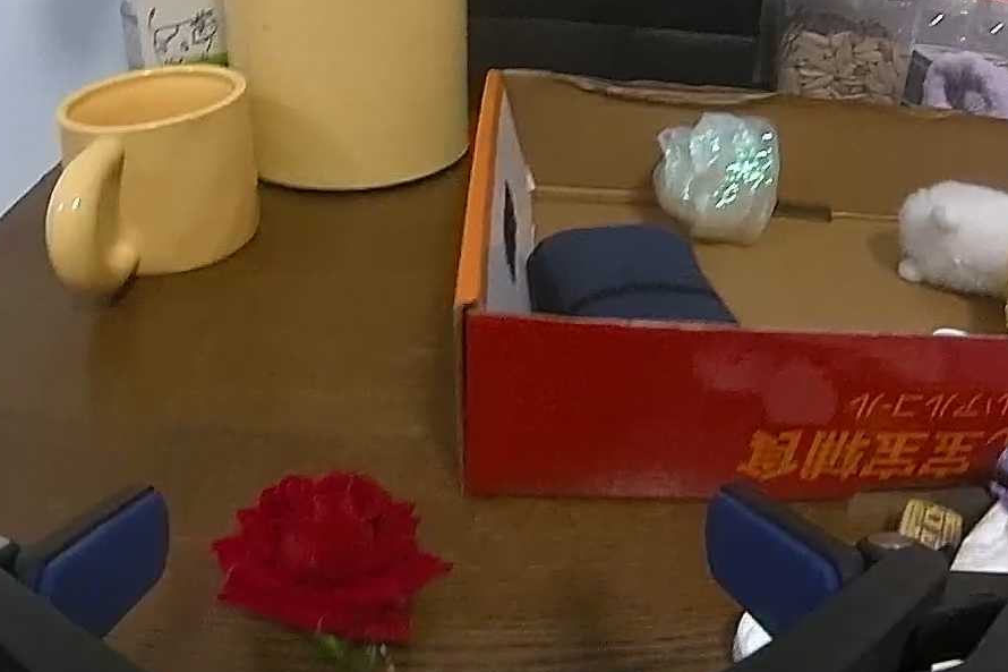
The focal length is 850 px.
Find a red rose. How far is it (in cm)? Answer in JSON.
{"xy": [327, 556], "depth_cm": 21.1}
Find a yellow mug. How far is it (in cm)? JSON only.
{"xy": [157, 147], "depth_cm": 36.3}
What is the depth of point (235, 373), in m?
0.332
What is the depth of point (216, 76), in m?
0.423
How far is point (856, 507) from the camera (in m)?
0.255
